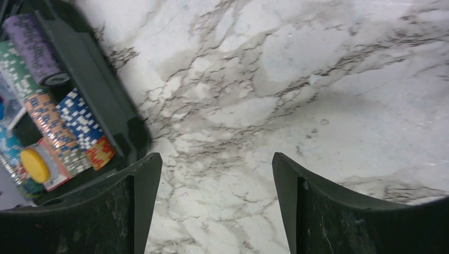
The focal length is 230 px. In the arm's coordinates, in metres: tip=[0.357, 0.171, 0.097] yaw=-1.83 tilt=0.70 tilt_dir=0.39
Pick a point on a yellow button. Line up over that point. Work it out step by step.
Yellow button: at (35, 165)
Going straight down, the gripper lands at: (260, 122)
Gap right in the image ~ -0.282 m
Gap up in the image ~ -0.075 m
Image right, in the arm's axes = (cos(yaw), sin(yaw)) = (cos(-1.83), sin(-1.83)) = (-0.256, -0.967)
Image up, in the arm's axes = (-sin(yaw), cos(yaw)) = (0.967, -0.256)
Move = gap right * image right + gap up * image up = -0.282 * (-0.256, -0.967) + (-0.075) * (0.967, -0.256) = (0.000, 0.292) m
Goal = tip + move = (0.357, 0.171) + (0.000, 0.292) = (0.357, 0.463) m
Length of the move = sqrt(0.000**2 + 0.292**2) = 0.292 m
Already lined up (within 0.02 m)? 0.292 >= 0.02, so no
